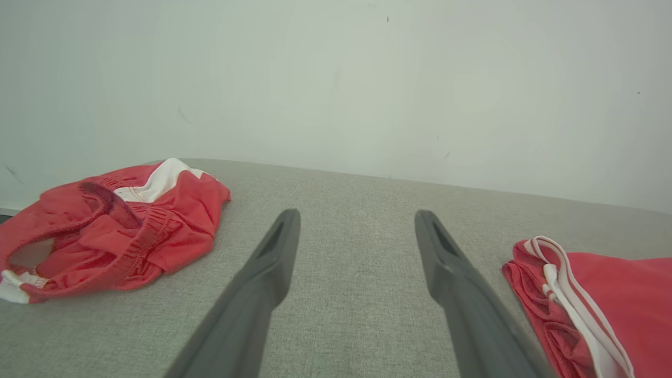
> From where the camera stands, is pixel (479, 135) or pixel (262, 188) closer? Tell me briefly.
Pixel (262, 188), it seems.
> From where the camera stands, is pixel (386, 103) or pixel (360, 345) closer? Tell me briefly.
Pixel (360, 345), it seems.
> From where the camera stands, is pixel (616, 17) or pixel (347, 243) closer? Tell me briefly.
Pixel (347, 243), it seems.
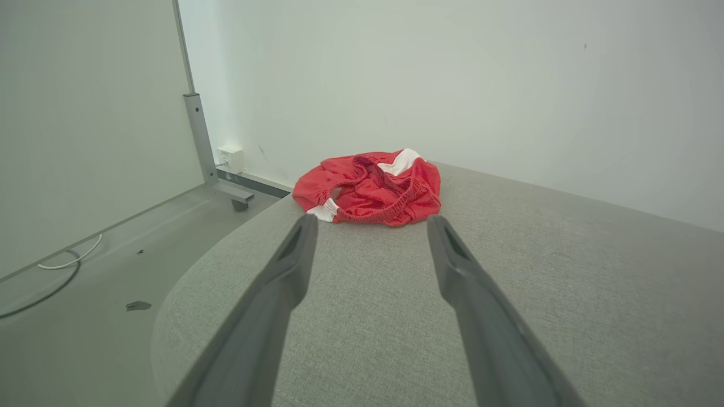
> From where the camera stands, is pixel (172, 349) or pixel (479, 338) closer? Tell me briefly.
Pixel (479, 338), it seems.
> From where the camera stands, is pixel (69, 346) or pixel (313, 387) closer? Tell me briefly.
Pixel (313, 387), it seems.
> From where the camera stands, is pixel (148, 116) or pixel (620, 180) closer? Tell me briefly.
Pixel (620, 180), it seems.
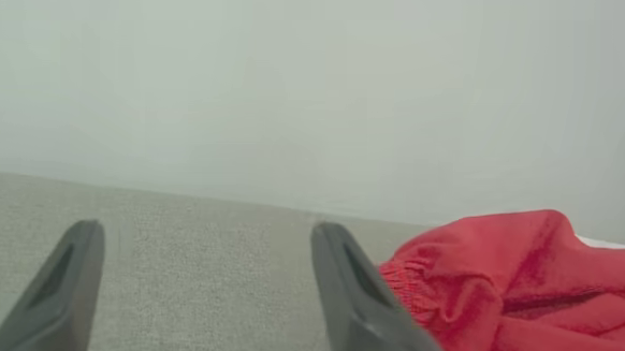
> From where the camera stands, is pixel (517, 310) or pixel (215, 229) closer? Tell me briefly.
Pixel (517, 310), it seems.
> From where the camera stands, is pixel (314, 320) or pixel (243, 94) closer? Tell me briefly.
Pixel (314, 320), it seems.
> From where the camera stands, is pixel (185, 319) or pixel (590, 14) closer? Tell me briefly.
Pixel (185, 319), it seems.
